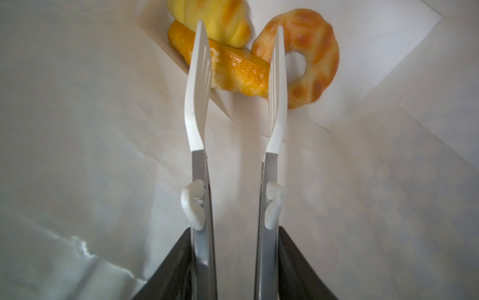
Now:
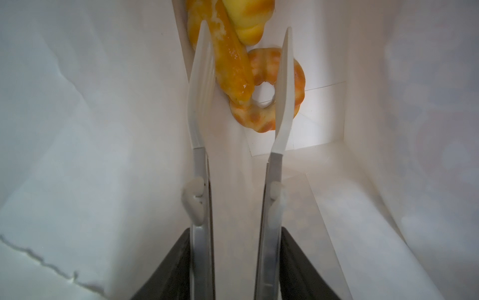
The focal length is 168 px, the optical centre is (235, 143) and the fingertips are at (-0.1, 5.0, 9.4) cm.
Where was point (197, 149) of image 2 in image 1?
[195, 152]
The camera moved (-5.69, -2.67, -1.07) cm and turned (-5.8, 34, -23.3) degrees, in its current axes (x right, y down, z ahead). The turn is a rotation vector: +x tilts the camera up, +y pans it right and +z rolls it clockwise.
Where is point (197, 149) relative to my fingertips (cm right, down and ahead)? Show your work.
In image 1: (195, 152)
Lens distortion: small
Corrected for the turn = (195, 152) rotated by (5.8, -34, 23.3) degrees = (59, 85)
Shift in x = 59 - 197 = -138 px
Pixels from centre = 59 - 235 = -176 px
Depth = (focal length * move right - pixels from centre * move ahead) / shift = (168 * (-5.69) - (-176) * (-1.07)) / (-138) = (-955.92 - 188.32) / (-138) = -1144.24 / (-138) = 8.3 cm
Right of the camera = (x - centre x) * depth / focal length = (197 - 235) * 8.3 / 168 = -1.9 cm
Down from the camera = (y - centre y) * depth / focal length = (149 - 143) * 8.3 / 168 = 0.3 cm
From the fingertips = (right, down, depth) - fingertips = (-1.9, 0.3, 8.3) - (-0.1, 5.0, 9.4) = (-1.8, -4.7, -1.1) cm
If I closed now, would that point be between the fingertips? no
